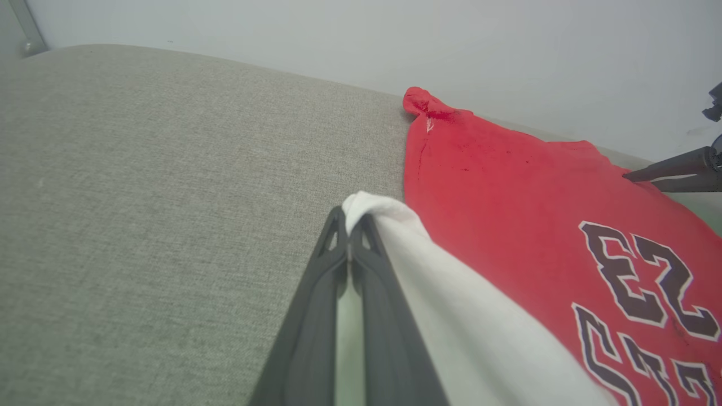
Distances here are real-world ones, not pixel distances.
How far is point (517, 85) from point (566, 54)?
91 millimetres

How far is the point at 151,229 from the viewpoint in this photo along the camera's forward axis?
0.145 m

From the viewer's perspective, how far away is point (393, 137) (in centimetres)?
25.9

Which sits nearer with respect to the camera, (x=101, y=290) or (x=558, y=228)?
(x=101, y=290)

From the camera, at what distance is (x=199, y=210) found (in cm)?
16.0

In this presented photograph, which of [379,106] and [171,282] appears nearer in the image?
[171,282]

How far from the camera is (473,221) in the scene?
0.643 ft

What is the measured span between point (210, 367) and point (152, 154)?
146 millimetres

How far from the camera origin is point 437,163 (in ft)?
0.785

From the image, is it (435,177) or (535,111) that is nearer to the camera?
(435,177)

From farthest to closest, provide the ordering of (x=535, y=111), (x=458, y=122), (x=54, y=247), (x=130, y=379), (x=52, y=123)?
(x=535, y=111)
(x=458, y=122)
(x=52, y=123)
(x=54, y=247)
(x=130, y=379)

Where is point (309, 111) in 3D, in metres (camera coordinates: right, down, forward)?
(-0.047, -0.080, 0.270)

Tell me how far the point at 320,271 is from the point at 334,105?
0.805ft

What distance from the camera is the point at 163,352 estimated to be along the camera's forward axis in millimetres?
109

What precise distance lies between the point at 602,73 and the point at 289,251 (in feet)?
2.175

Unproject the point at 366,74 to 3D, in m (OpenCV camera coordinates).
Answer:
(0.015, -0.228, 0.530)

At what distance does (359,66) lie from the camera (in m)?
0.522

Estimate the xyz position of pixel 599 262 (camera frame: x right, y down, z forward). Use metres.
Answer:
(0.171, 0.049, 0.189)

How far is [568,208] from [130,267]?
0.999 ft

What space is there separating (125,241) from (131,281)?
0.024 meters

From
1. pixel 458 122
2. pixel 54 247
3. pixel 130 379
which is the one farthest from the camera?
pixel 458 122

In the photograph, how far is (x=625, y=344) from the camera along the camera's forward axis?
14.7cm

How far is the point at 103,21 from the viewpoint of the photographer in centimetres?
50.8
